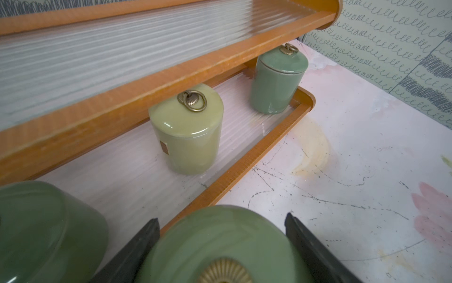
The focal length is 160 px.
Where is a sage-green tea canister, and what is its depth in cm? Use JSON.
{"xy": [281, 66], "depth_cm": 23.4}
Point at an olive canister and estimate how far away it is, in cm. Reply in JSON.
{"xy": [187, 118], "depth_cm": 15.2}
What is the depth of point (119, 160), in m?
0.229
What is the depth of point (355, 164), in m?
0.273
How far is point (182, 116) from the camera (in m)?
0.152
